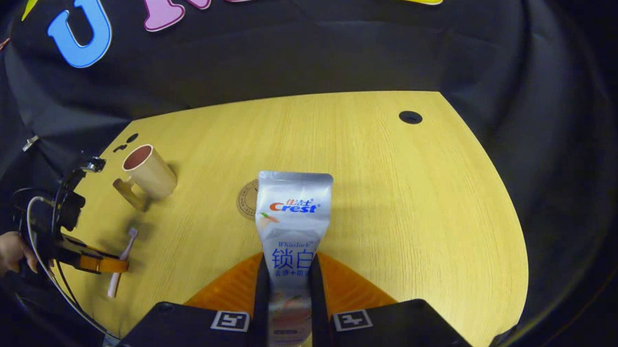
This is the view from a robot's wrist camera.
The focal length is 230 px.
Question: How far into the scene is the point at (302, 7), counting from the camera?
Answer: ~33.5 cm

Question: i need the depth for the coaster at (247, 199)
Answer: ~36.2 cm

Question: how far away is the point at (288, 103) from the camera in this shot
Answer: ~58.2 cm

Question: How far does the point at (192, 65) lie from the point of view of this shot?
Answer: ~46.0 cm

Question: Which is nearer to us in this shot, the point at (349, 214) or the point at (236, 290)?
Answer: The point at (236, 290)

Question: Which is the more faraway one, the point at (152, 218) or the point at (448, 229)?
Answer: The point at (152, 218)

